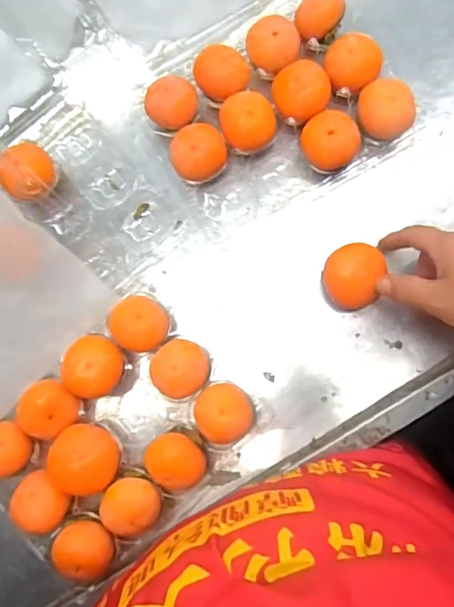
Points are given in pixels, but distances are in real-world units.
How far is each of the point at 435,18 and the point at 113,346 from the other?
1.401 ft

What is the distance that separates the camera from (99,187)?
0.483 metres

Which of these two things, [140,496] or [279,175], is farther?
[279,175]

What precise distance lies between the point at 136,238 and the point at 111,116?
0.124 m

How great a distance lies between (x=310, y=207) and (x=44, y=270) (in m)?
0.241

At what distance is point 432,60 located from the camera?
1.549ft

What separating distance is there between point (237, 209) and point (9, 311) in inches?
8.68

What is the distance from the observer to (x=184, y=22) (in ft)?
1.606

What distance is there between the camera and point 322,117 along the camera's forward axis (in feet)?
1.424

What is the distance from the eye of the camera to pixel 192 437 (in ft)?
1.431

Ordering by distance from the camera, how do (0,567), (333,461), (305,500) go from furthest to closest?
(0,567)
(333,461)
(305,500)

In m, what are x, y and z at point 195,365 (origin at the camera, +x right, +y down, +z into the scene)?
(-0.026, 0.052, 0.429)

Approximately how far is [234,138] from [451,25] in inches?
9.41

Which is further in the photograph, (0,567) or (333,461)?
(0,567)

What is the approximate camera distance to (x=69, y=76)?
1.610ft

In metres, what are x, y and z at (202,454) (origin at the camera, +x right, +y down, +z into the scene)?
(-0.021, 0.127, 0.435)

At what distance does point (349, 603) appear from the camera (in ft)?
0.665

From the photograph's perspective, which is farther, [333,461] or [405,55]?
[405,55]

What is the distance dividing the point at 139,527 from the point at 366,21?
1.632 ft

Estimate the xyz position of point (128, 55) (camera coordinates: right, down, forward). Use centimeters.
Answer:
(-9.6, -24.3, 49.3)

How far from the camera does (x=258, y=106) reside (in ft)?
1.442

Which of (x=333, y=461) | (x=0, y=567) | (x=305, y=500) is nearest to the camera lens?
(x=305, y=500)

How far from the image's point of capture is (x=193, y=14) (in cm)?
49.0
